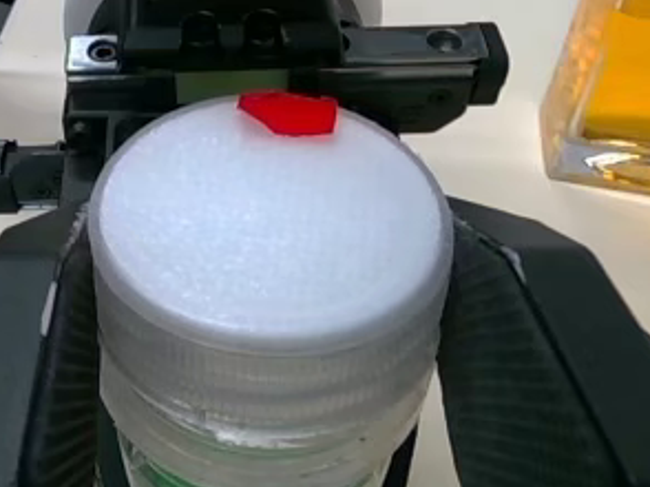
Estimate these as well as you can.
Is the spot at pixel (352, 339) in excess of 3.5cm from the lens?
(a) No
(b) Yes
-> (b)
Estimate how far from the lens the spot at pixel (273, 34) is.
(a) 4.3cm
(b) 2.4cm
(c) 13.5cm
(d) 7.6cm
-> (c)
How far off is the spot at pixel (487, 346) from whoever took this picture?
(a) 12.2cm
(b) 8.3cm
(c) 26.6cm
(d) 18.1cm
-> (b)
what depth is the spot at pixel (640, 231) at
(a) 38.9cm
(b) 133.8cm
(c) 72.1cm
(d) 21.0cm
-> (a)
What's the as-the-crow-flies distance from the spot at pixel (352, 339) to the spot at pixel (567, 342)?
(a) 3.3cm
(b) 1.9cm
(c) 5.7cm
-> (b)
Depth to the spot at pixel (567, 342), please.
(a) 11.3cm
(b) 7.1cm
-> (b)
